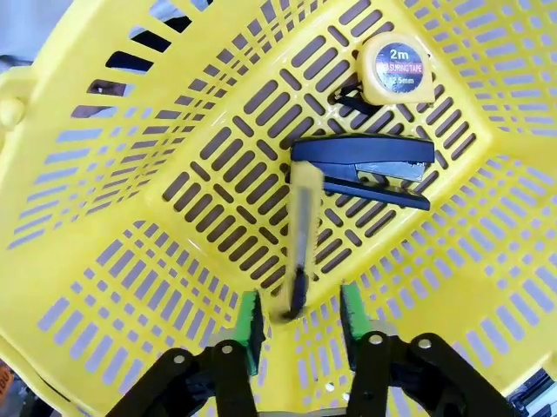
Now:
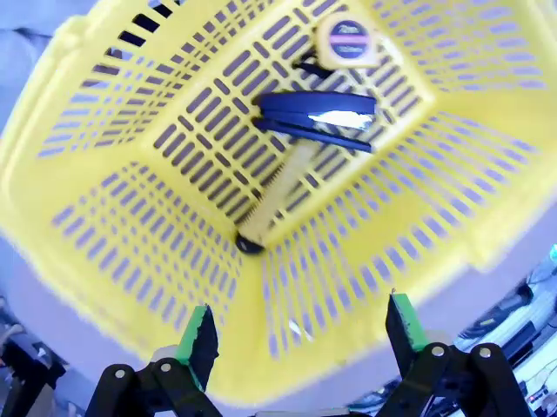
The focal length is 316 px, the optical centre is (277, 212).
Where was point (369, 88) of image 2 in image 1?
[420, 126]
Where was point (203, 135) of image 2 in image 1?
[221, 186]
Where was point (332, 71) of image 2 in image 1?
[379, 107]
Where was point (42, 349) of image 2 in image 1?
hidden
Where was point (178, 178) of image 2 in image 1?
[194, 236]
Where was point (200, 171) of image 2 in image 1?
[220, 228]
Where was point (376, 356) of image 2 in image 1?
hidden
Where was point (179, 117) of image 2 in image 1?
[192, 164]
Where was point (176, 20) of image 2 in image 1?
[178, 52]
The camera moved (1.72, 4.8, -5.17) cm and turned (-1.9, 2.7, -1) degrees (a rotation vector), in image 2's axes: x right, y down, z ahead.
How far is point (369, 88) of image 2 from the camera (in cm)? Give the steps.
In image 1: (420, 126)
Lens distortion: too large to triangulate
Depth ≈ 29.8 cm
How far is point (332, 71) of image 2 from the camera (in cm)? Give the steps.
In image 1: (379, 107)
Lens distortion: too large to triangulate
Depth ≈ 29.0 cm
